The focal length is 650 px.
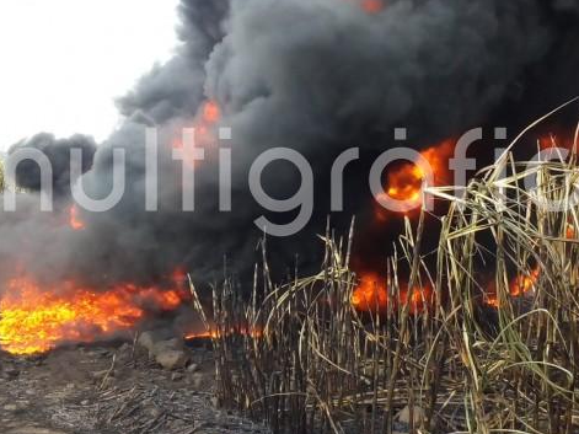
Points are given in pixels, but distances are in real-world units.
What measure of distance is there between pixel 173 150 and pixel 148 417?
9.29 ft

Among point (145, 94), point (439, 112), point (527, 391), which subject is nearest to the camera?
point (527, 391)

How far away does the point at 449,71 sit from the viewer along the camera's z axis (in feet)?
18.4

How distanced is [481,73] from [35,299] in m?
4.46

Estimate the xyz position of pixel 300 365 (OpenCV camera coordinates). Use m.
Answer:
(0.06, 0.78, 3.45)

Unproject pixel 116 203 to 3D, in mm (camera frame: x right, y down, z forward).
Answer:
(-1618, -132, 6138)

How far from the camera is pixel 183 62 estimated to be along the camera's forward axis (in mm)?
8444

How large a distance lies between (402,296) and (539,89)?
2678mm

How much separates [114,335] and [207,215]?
1269 mm

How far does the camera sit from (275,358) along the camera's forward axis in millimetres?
3596

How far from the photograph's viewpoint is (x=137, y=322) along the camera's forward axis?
226 inches

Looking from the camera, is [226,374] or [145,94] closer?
[226,374]

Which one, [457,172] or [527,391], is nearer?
[527,391]

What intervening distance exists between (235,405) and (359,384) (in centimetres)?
100

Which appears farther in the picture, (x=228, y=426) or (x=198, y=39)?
(x=198, y=39)

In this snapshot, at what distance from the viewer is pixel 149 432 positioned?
144 inches

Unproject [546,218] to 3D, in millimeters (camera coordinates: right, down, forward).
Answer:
(1051, 5, 2613)

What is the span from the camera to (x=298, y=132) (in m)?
5.68

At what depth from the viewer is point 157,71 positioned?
27.5ft

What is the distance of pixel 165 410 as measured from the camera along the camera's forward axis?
3902 mm

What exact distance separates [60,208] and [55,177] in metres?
1.51

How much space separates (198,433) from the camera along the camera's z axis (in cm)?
354

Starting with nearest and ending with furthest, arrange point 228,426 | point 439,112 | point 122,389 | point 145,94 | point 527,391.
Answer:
point 527,391 < point 228,426 < point 122,389 < point 439,112 < point 145,94
